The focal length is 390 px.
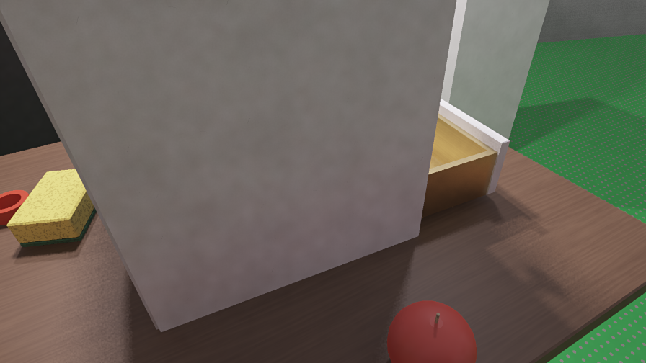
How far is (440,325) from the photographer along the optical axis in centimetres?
29.2

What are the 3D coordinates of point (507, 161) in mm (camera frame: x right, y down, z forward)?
(267, -29, 568)

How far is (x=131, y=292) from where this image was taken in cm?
40.4

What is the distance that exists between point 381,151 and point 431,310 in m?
0.141

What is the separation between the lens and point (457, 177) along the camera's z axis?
45.1cm

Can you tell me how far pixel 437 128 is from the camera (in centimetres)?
53.7

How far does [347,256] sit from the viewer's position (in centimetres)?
41.9

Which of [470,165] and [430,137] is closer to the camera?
[430,137]

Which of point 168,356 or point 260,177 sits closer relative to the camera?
point 260,177

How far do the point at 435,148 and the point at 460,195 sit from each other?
10.3 cm

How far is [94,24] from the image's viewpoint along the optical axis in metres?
0.214

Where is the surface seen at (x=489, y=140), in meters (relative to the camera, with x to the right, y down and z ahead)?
(0.197, -0.048, 0.464)

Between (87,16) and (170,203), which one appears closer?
(87,16)

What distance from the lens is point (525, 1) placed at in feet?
4.648

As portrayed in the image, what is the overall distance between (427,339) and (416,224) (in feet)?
0.558

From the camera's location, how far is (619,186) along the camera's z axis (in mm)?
1707

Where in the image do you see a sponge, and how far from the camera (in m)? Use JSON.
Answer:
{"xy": [53, 211], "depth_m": 0.453}

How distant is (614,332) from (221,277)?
4.274 feet
